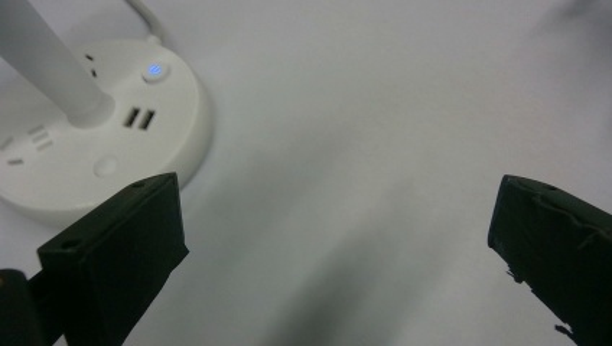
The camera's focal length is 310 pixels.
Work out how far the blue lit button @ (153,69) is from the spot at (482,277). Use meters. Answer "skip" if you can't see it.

0.216

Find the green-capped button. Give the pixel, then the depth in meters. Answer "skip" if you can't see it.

skip

